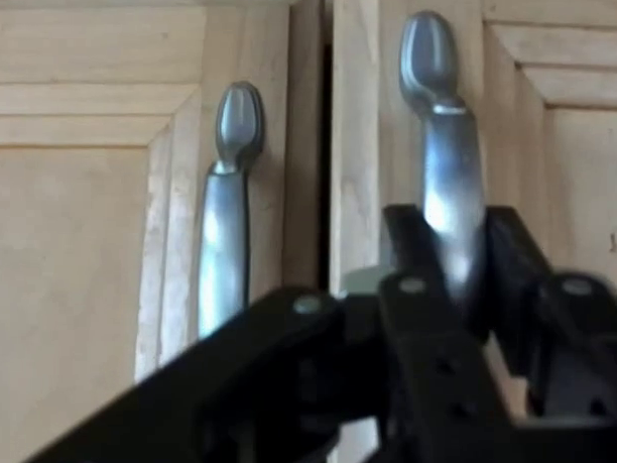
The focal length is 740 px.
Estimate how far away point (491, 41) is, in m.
0.20
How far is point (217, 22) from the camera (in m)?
0.24
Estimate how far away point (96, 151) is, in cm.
24.7
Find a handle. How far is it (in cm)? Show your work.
Pixel: (453, 206)
Edges: (422, 166), (479, 156)
Size in the image = √((479 - 422)² + (166 - 156)²) = 58 px
Real size ≈ 1.3 cm
Distance = focal length × real size / size in the image = 740 × 1.3 / 58 = 16.6 cm
